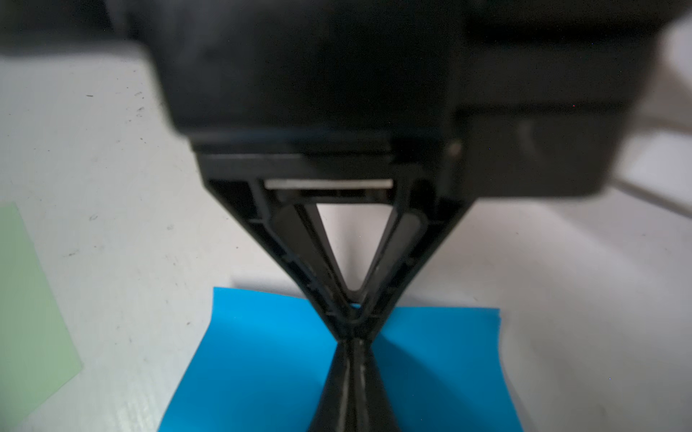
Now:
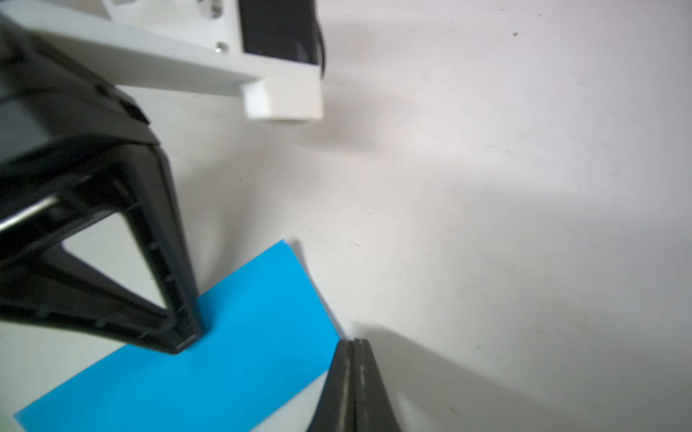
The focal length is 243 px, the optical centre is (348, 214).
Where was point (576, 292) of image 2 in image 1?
out of view
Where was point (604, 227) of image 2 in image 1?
out of view
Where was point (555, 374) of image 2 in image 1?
out of view
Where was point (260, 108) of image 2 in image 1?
moved
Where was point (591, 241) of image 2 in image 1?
out of view
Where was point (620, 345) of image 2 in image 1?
out of view
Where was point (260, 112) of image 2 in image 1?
moved
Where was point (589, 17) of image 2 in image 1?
out of view
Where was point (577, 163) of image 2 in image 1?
out of view
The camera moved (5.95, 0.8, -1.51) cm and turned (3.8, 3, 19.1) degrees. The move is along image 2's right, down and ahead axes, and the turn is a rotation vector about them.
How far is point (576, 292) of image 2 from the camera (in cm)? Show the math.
Match in image 1: out of view, so can't triangulate
Depth by eye ≈ 9.8 cm
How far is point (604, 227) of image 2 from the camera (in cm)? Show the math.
Match in image 1: out of view, so can't triangulate
Depth by eye ≈ 11.1 cm
